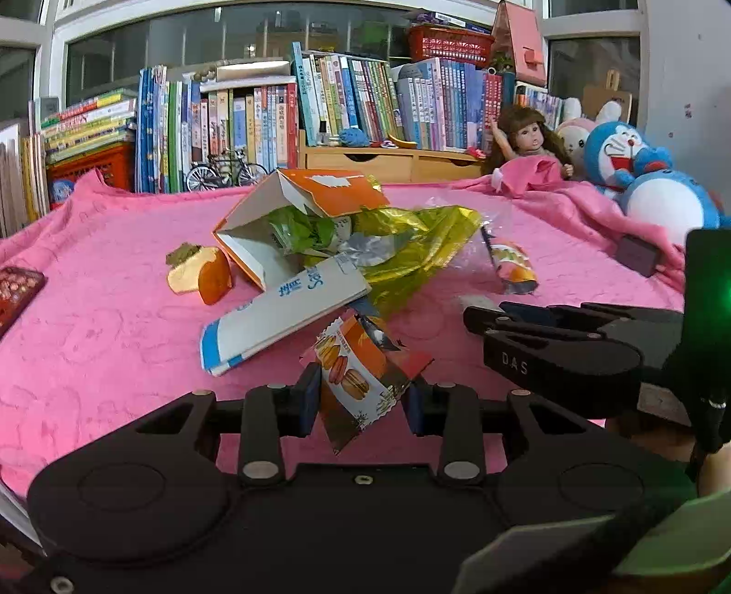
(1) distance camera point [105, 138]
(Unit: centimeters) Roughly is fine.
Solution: The camera sees point [105, 138] at a depth of 49 cm.
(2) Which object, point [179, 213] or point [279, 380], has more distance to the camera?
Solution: Between point [179, 213] and point [279, 380], the object deeper in the scene is point [179, 213].
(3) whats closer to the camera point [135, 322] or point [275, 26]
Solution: Of the two, point [135, 322] and point [275, 26], the one nearest the camera is point [135, 322].
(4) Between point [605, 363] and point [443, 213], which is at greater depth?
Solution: Comparing point [605, 363] with point [443, 213], the object at greater depth is point [443, 213].
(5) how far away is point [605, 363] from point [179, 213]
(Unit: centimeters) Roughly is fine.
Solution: The straight-line distance between point [179, 213] and point [605, 363] is 59 cm.
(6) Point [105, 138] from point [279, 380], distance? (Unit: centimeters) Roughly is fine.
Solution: The 3D distance between point [105, 138] and point [279, 380] comes to 66 cm.
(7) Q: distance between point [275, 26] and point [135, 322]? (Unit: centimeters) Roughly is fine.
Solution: The vector from point [275, 26] to point [135, 322] has a length of 91 cm.
